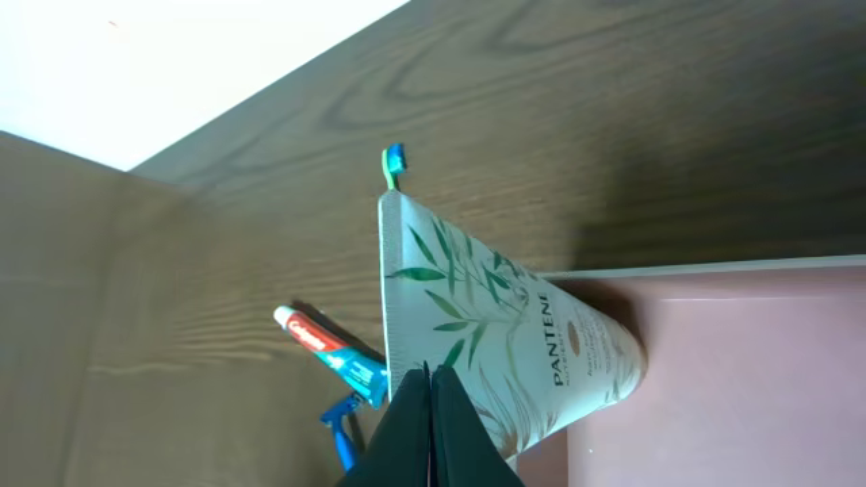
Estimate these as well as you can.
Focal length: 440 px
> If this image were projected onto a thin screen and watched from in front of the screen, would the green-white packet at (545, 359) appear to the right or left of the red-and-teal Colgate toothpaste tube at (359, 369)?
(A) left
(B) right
B
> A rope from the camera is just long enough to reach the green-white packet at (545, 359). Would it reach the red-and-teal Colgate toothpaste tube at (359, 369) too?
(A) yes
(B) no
B
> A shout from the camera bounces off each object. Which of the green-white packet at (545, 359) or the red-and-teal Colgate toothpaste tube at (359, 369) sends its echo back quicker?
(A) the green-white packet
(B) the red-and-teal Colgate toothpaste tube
A
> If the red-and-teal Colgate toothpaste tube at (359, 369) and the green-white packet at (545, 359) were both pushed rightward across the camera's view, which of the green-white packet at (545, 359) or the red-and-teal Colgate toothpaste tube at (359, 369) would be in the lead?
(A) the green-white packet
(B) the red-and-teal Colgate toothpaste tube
A
